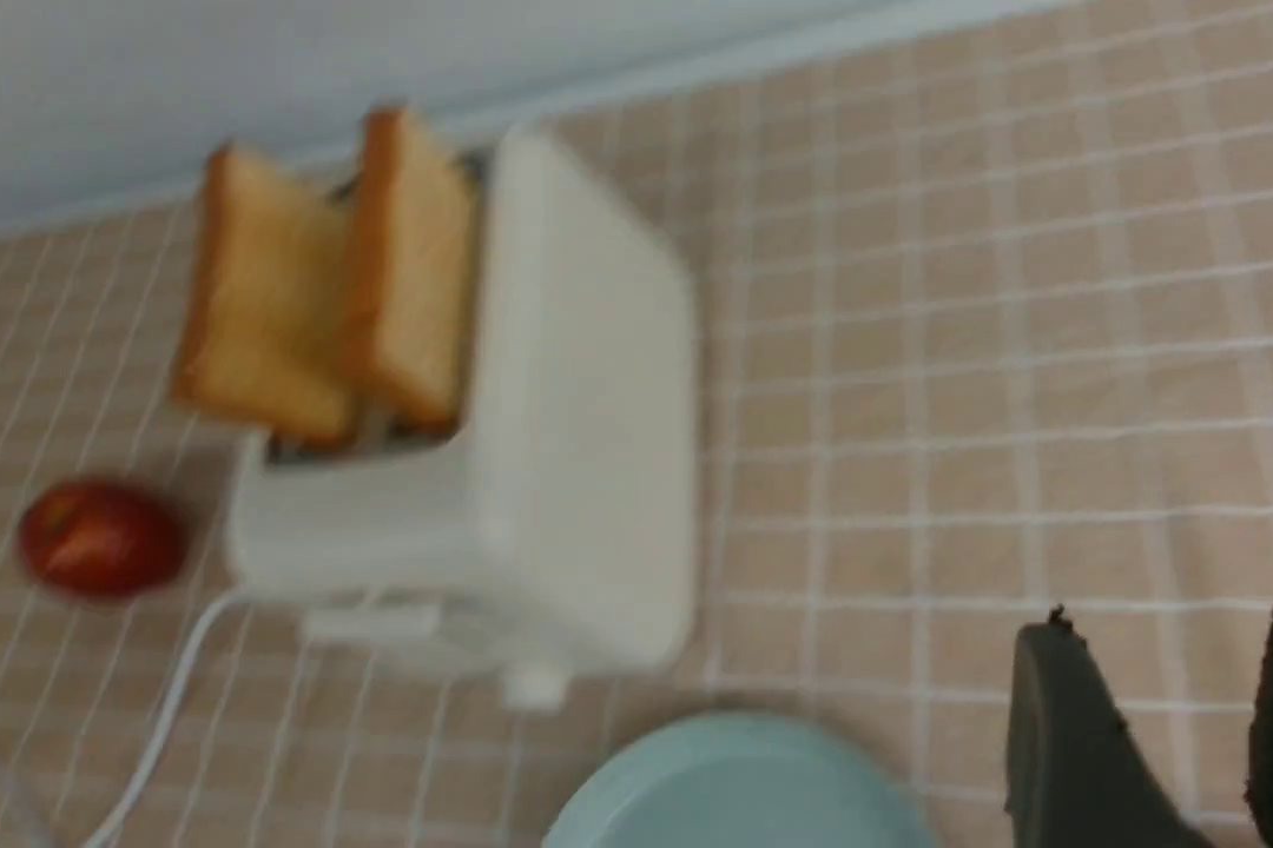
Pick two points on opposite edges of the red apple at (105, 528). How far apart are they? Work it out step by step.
Actual span ≈ 6.4 cm
Opposite edges: (83, 596), (120, 483)
Span in pixels = √((120 − 83)² + (596 − 483)²) = 119 px
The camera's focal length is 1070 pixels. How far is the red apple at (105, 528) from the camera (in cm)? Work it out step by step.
Depth = focal length × actual span / span in pixels = 1070 × 6.4 / 119 = 57.5 cm
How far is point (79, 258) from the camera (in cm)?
85.7
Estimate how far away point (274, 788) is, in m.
0.54
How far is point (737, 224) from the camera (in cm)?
59.5
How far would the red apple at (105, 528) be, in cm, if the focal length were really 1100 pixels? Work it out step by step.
Depth = focal length × actual span / span in pixels = 1100 × 6.4 / 119 = 59.2 cm
